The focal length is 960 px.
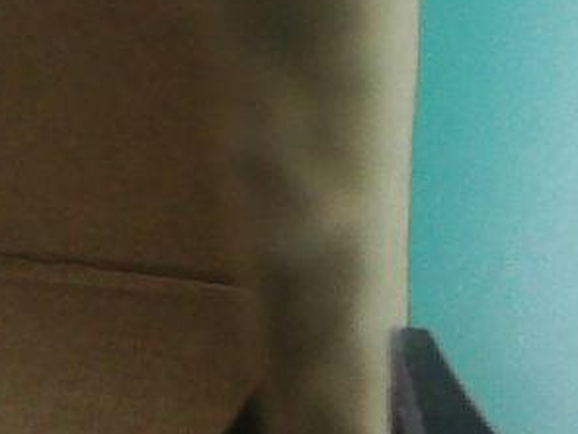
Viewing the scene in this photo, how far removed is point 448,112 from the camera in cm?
23.0

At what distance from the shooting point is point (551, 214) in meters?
0.21

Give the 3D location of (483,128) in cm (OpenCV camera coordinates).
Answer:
(4.6, -2.1, 22.6)

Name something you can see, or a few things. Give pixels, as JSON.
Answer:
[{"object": "box", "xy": [313, 114]}]

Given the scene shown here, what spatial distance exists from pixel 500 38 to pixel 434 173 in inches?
1.60

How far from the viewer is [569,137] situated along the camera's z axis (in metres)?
0.22

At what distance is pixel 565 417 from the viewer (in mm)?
194

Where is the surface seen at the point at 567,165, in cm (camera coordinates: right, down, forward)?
(6.3, -1.2, 21.7)

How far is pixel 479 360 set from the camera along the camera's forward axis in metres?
0.20

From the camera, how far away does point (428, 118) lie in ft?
0.76

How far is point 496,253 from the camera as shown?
0.694ft

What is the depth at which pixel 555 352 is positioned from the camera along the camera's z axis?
0.20 meters
